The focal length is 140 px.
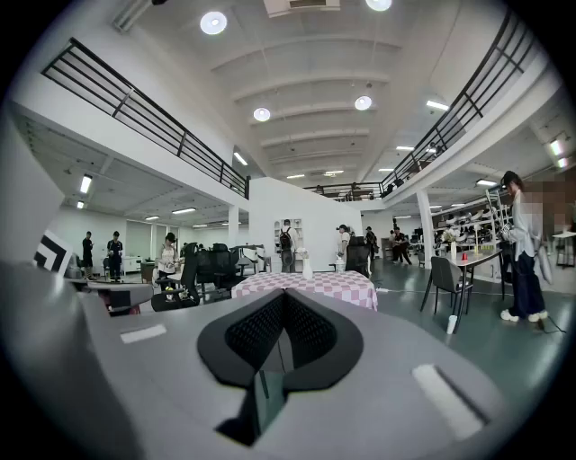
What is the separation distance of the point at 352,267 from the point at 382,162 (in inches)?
233.26

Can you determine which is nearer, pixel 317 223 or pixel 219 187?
pixel 219 187

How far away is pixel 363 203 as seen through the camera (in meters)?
5.42

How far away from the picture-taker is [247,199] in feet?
15.86

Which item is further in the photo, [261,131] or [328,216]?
[261,131]

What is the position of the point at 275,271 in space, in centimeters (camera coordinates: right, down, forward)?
(-37.1, 146.0, 411.3)

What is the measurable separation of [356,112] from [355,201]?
368.5cm

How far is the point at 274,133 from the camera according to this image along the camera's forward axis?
521.9cm

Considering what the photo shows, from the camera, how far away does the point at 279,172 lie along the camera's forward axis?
693.5 centimetres

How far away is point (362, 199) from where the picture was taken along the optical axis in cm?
562.0

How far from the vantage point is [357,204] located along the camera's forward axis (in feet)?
17.87

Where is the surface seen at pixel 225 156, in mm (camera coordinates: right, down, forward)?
(-2048, -2265, 3960)

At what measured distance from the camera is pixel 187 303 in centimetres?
125.5

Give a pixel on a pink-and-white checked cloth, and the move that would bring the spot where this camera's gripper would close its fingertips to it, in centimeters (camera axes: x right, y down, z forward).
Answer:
[310,286], offset (19.9, 45.1, 94.9)

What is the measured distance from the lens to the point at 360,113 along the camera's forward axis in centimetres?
404.1

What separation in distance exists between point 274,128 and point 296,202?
3.46m

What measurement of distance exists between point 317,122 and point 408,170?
154.67 inches

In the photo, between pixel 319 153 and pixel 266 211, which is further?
pixel 319 153
